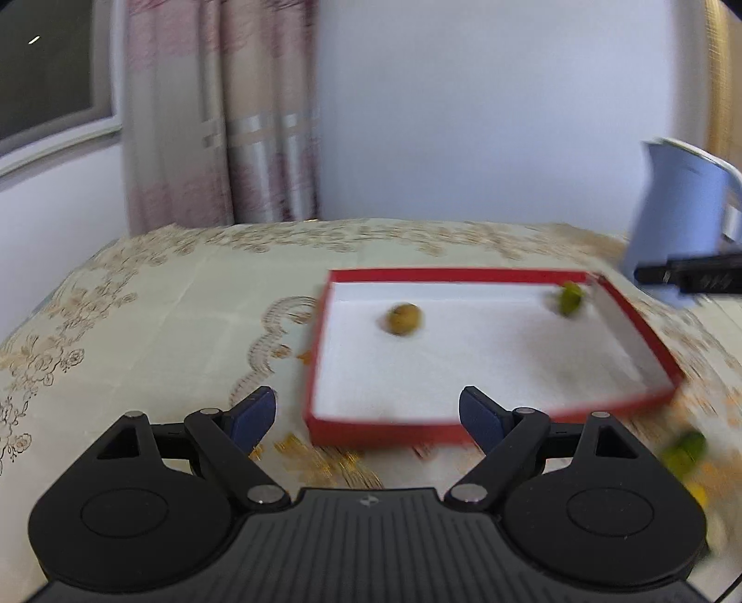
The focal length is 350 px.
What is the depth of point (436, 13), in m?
0.784
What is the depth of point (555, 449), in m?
0.082
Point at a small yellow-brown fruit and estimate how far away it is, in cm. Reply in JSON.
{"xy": [406, 317], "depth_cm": 29.6}
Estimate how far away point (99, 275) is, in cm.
41.2
